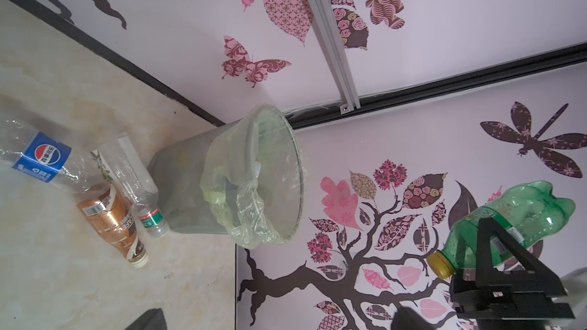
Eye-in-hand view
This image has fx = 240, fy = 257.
**If the green bottle seen at (529, 211) is going to bump into the brown-label bottle seen at (106, 211) by moving sideways, it has to move which way in the picture, right or left?**
Left

**Which side of the brown-label bottle seen at (106, 211) is the green bottle seen at (529, 211) on, right or left?**
Right

